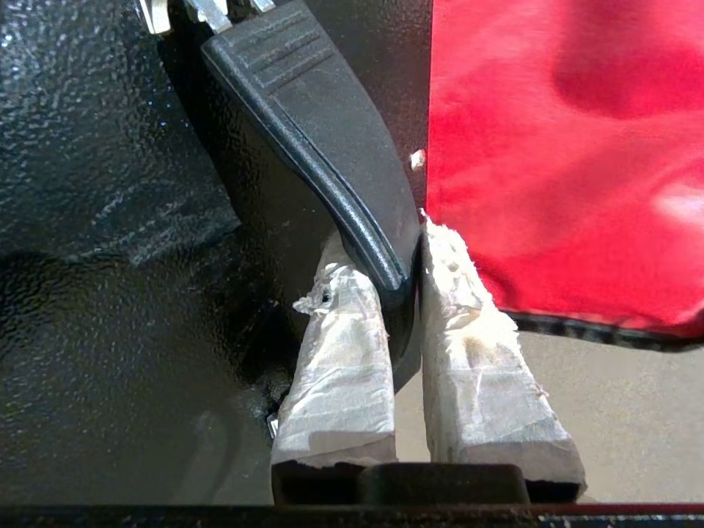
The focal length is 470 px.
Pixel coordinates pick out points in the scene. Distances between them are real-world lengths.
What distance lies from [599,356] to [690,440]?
0.078 meters

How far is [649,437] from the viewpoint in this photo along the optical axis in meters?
0.328

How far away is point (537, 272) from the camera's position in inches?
11.32

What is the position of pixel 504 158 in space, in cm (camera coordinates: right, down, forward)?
(8.4, -5.8, 26.1)

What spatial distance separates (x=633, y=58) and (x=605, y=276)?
0.118 m

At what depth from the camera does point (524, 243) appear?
0.923 ft

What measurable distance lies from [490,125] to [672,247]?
0.387 ft

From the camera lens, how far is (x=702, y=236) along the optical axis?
0.798ft

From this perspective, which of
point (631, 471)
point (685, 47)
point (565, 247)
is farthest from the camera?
point (631, 471)

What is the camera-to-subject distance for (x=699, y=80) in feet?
0.708

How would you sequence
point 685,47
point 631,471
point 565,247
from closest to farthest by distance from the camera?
point 685,47
point 565,247
point 631,471

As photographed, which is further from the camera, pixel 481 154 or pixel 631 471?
pixel 631 471

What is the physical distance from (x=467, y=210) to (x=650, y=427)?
20.5cm

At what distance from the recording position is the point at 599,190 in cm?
25.2

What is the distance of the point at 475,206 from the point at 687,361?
6.41 inches

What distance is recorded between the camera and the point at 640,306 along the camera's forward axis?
27.4cm

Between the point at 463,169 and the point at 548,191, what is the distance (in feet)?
0.160

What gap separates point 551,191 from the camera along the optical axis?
0.261 m

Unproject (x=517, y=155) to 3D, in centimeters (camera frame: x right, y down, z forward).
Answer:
(9.0, -6.0, 25.8)

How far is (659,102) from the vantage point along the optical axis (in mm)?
225

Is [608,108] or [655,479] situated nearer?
[608,108]

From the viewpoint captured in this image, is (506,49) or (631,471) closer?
(506,49)

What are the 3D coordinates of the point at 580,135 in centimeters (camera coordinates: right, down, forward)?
(11.8, -6.7, 24.3)
